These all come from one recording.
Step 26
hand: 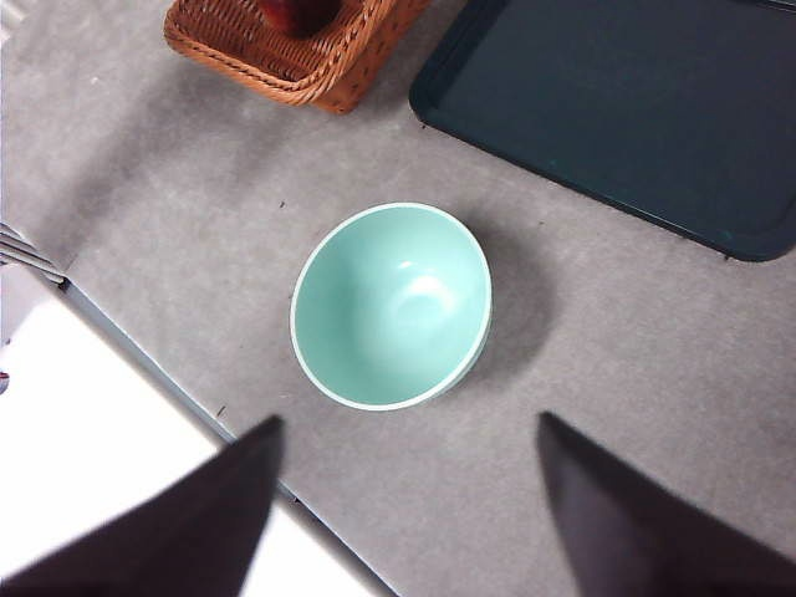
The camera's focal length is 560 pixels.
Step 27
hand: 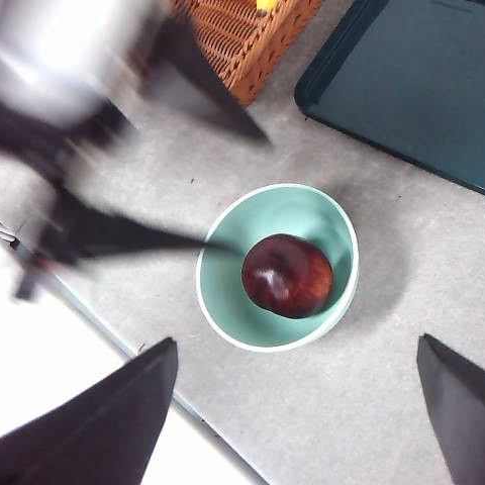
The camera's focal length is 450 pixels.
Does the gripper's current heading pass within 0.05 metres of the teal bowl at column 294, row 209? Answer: yep
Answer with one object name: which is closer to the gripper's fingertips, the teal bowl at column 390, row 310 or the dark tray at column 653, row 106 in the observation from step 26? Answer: teal bowl
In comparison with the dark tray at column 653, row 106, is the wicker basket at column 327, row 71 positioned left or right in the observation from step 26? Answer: left
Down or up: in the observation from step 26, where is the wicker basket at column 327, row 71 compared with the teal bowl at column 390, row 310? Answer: up
